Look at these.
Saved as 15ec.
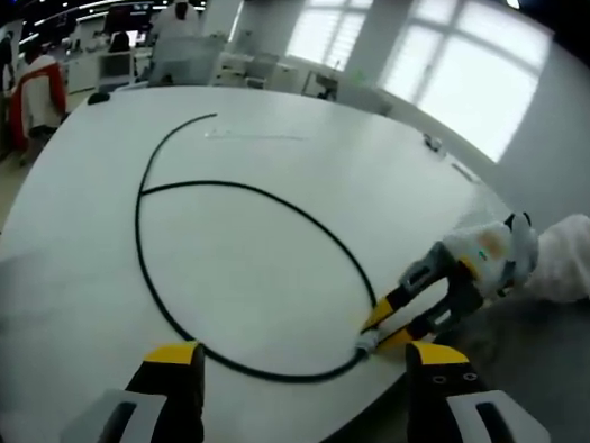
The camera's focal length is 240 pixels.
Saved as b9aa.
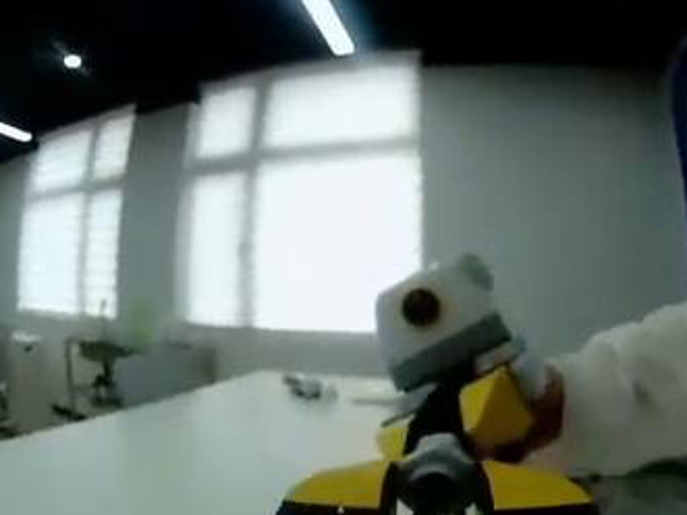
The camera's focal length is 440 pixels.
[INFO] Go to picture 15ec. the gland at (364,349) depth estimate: 225 mm
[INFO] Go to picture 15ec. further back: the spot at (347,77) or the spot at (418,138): The spot at (347,77)
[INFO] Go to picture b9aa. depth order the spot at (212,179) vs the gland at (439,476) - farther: The spot at (212,179)
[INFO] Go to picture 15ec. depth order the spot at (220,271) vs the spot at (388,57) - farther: The spot at (388,57)
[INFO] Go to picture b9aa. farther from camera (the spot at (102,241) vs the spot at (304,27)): The spot at (102,241)
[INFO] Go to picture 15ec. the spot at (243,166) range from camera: 442 mm
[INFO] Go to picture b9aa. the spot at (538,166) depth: 2155 mm
